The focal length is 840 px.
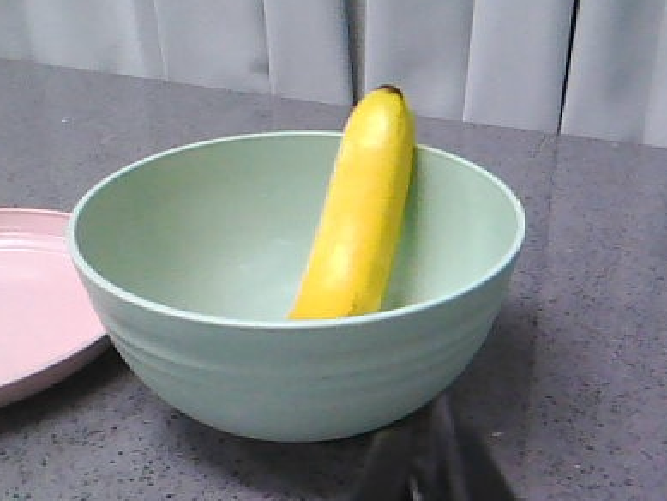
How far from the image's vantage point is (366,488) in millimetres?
95

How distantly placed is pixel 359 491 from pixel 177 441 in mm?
310

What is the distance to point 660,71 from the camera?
0.71 metres

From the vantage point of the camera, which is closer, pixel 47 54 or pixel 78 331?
pixel 78 331

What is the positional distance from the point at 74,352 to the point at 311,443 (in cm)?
11.8

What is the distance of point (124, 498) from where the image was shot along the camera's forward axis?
1.181ft

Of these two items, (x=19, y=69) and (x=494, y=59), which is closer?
(x=494, y=59)

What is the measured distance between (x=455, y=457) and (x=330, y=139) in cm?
37.9

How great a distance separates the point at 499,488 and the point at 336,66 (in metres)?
0.74

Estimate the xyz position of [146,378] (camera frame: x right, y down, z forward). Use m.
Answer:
(-0.075, 0.052, 0.353)

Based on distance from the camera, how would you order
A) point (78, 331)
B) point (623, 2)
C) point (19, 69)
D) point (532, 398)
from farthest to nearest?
point (19, 69) → point (623, 2) → point (78, 331) → point (532, 398)

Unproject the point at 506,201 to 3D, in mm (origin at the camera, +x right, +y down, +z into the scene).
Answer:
(82, -23, 393)

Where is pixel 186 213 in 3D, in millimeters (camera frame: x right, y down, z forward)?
(-76, -19, 450)

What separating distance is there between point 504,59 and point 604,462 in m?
0.46

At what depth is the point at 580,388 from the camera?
0.42 meters

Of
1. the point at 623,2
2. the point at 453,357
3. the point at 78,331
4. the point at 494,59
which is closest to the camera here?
the point at 453,357

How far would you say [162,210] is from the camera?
1.441ft

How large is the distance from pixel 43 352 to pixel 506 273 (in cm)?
24.4

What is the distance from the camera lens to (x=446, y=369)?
345mm

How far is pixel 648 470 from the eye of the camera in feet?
1.20

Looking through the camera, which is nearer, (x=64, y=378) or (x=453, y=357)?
(x=453, y=357)

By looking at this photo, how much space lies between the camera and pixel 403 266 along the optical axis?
455 millimetres

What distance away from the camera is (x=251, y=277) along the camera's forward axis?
46.9 centimetres
